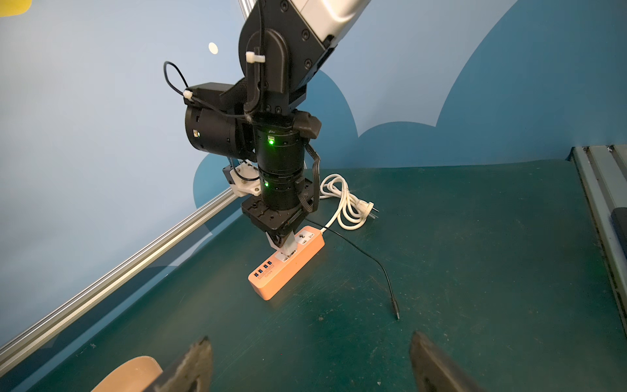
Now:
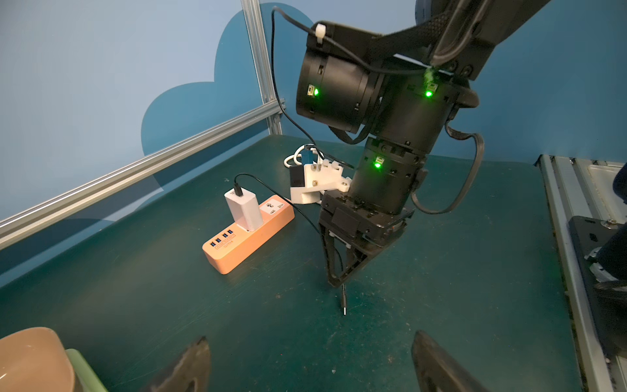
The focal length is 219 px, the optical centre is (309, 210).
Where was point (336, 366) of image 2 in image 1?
[381, 378]
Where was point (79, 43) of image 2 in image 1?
[148, 131]
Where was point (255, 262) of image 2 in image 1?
[297, 289]
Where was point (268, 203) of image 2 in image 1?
[300, 234]
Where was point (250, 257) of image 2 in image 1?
[292, 285]
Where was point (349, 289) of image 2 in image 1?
[385, 306]
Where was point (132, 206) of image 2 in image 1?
[189, 251]
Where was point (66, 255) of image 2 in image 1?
[145, 298]
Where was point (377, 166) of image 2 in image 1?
moved
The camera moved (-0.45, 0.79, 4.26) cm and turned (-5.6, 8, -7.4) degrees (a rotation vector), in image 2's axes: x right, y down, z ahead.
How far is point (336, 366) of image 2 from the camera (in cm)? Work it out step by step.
Same point in image 1: (381, 378)
Lens distortion: small, but non-square pixels can throw off triangulation
Estimated depth: about 21.5 cm
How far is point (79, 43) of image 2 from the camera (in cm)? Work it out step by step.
Same point in image 1: (148, 131)
Lens distortion: small, but non-square pixels can throw off triangulation
Estimated depth: about 37.7 cm
